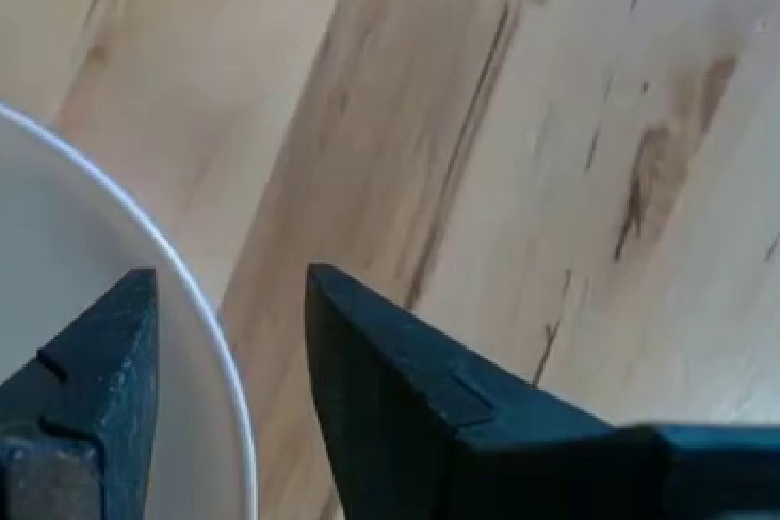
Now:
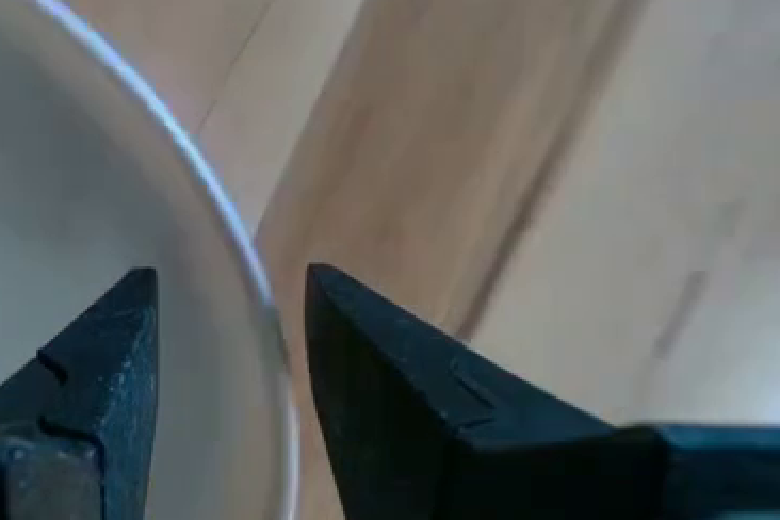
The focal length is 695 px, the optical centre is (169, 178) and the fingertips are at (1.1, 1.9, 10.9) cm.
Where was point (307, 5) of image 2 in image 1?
[246, 143]
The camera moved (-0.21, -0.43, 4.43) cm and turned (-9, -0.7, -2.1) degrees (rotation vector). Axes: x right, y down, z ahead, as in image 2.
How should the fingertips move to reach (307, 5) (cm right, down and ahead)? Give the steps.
Match in image 1: (246, 143)
Lens distortion: small
Without the rotation = (246, 143) rotated by (9, 0.7, 2.1) degrees = (260, 35)
Disparity in x = 260 - 307 = -47 px
Pixels from centre = 260 - 169 = 91 px
Depth = (focal length * move right - pixels from centre * move ahead) / disparity = (695 * (-0.21) - 91 * 4.43) / (-47) = (-145.95 - 403.13) / (-47) = -549.08 / (-47) = 11.7 cm
Right of the camera = (x - centre x) * depth / focal length = (307 - 169) * 11.7 / 695 = 2.3 cm
Down from the camera = (y - centre y) * depth / focal length = (5 - 178) * 11.7 / 695 = -2.9 cm
Offset = (right, down, depth) - fingertips = (2.3, -2.9, 11.7) - (1.1, 1.9, 10.9) = (1.2, -4.8, 0.8) cm
If I closed now, would that point be between the fingertips? no
